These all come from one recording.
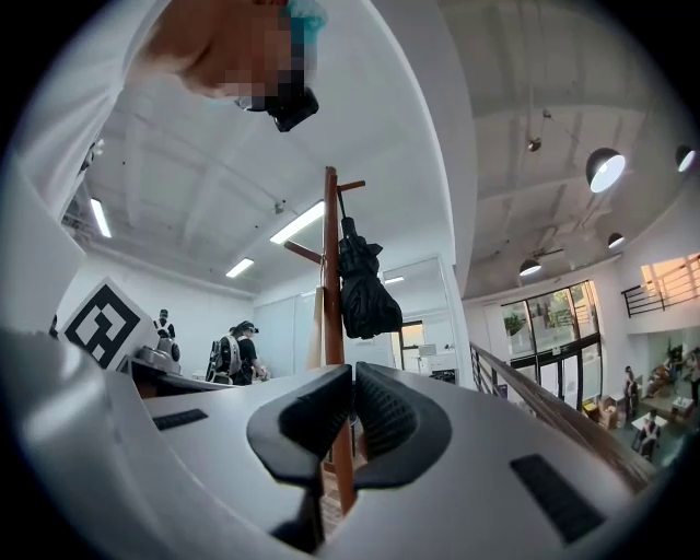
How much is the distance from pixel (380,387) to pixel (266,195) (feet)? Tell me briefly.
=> Straight line: 10.8 ft.
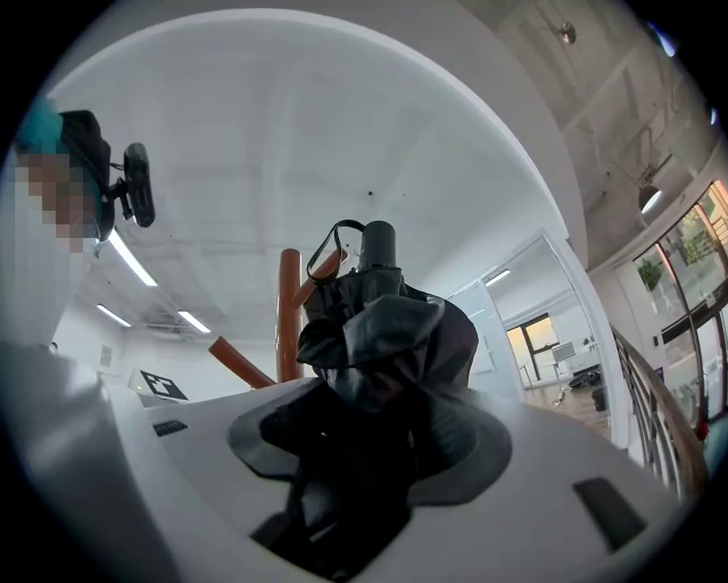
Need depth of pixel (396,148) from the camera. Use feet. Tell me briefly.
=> 5.4 ft or so.
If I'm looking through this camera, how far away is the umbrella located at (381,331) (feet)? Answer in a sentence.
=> The umbrella located at (381,331) sits about 0.3 ft away.
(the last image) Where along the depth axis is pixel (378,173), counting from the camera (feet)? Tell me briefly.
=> Somewhere near 6.3 ft.
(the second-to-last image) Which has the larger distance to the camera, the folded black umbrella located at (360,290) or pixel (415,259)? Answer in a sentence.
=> Pixel (415,259) lies farther out.
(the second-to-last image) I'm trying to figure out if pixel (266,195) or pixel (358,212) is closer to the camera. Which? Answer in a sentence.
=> Pixel (266,195) is closest.
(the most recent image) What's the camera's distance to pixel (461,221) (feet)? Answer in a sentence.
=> I'd say 8.1 ft.
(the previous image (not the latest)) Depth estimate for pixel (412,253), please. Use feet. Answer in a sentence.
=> The camera is 8.9 ft from pixel (412,253).
